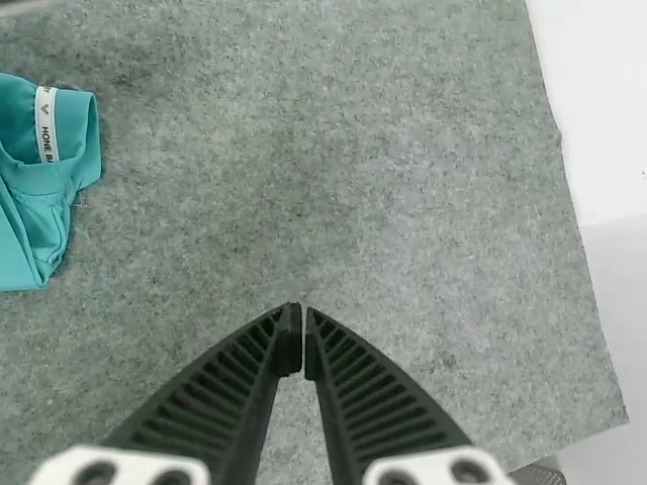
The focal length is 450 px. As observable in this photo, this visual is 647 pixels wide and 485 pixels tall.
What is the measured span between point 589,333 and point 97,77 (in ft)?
1.58

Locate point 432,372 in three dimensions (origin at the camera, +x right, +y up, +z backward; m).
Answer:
(0.080, -0.105, -0.372)

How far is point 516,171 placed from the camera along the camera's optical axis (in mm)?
451

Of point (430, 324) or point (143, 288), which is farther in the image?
point (430, 324)

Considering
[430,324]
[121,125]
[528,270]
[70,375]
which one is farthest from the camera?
[528,270]

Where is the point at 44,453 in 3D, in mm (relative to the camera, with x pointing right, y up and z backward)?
(-161, -117, -254)

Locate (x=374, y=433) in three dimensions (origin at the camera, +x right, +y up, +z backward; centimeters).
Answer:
(0.8, -3.5, -8.5)

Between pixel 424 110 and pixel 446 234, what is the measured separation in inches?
4.53

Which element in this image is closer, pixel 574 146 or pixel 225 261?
pixel 225 261

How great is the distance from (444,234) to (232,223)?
0.19 meters

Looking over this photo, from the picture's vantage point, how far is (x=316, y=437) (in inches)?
12.66

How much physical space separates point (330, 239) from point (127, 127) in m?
0.16

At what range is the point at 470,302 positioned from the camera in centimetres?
40.0

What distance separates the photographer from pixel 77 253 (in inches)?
10.95

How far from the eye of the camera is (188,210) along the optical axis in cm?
31.1

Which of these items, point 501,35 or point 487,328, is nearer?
point 487,328

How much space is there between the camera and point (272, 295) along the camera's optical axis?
32.6cm

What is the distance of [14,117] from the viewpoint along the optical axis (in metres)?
0.25

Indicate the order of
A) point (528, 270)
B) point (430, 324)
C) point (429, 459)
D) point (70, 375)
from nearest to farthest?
point (429, 459) → point (70, 375) → point (430, 324) → point (528, 270)

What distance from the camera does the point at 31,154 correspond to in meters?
0.26

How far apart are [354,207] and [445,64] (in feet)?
0.59

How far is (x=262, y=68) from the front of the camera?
0.35m
